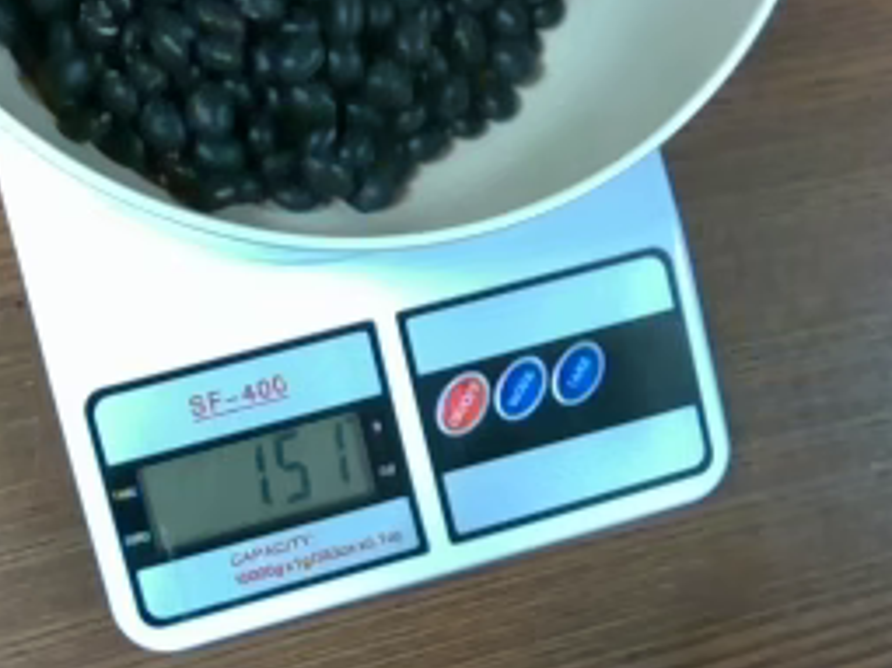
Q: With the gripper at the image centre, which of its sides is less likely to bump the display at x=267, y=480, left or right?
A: Right
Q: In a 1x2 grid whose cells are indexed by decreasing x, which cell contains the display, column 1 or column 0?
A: Column 1
